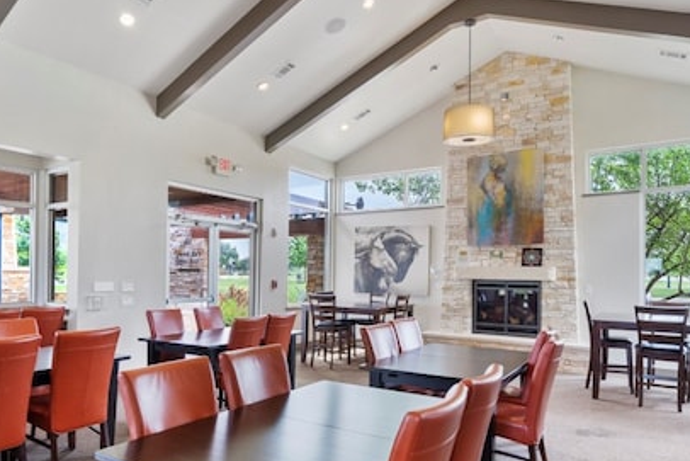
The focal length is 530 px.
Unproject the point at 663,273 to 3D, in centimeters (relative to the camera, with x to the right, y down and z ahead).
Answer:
(419, 58, 718)

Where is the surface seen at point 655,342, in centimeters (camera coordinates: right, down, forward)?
(320, 118, 557)

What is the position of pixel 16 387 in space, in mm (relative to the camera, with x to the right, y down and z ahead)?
(-1834, 871, 2792)

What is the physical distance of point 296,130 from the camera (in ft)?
26.2

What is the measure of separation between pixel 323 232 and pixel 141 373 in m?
7.87

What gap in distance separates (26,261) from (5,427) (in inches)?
152

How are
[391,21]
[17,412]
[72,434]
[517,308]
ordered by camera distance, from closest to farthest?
[17,412], [72,434], [391,21], [517,308]

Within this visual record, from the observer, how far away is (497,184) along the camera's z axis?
8236 millimetres

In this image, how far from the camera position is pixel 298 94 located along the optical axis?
745 centimetres

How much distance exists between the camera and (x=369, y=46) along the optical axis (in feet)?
22.9

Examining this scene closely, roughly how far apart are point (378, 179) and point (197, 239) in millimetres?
3647

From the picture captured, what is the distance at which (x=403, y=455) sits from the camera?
4.55 feet

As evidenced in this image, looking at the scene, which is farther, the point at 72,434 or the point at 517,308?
the point at 517,308

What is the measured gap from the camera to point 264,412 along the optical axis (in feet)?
7.26

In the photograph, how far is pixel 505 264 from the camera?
26.5 feet

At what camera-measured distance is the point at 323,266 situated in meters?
9.70

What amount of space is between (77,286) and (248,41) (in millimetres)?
3182

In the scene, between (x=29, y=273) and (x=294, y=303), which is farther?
(x=294, y=303)

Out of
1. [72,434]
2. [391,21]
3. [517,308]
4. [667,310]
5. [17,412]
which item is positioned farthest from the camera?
[517,308]

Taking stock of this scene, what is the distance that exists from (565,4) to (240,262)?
5.23m

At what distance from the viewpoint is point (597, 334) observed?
5.92m

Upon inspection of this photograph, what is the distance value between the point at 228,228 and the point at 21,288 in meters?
2.78

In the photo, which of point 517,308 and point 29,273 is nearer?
point 29,273
